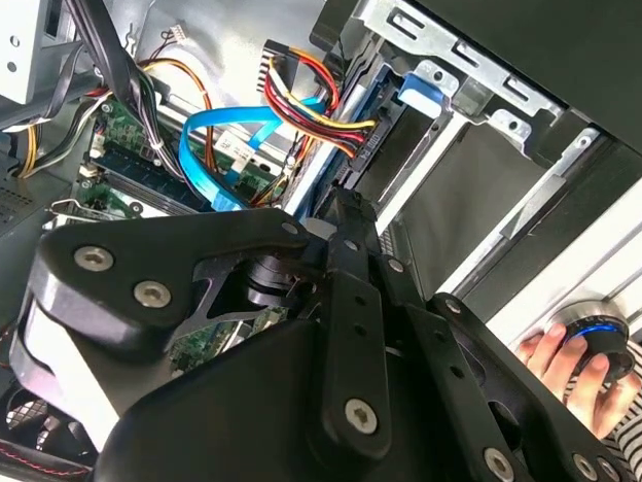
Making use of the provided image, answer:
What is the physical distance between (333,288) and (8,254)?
1.043ft

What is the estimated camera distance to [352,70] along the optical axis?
0.764 ft

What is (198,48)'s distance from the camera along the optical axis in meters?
0.297

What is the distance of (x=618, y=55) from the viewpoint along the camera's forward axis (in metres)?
0.130

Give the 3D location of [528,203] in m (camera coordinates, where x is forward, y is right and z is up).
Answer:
(0.166, 0.085, 0.015)

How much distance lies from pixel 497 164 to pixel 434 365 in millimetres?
184

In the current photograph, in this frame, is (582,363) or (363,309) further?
(582,363)

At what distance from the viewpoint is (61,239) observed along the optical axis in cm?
7.0

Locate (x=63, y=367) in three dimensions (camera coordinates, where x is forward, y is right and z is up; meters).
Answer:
(0.067, -0.043, -0.021)

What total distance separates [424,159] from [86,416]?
148mm

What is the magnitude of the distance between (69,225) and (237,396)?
1.73 inches

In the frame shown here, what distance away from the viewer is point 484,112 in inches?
6.34

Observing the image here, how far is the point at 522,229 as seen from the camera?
0.553ft

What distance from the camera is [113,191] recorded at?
345 millimetres

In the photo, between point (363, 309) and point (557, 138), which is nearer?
point (363, 309)

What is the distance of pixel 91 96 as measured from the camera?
278 mm

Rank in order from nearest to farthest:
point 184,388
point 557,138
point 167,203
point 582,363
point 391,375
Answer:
1. point 184,388
2. point 391,375
3. point 557,138
4. point 167,203
5. point 582,363

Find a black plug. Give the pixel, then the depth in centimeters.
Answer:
(355, 164), 17.6 centimeters

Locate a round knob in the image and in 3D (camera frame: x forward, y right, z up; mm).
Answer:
(599, 339), at (376, 258, -91)
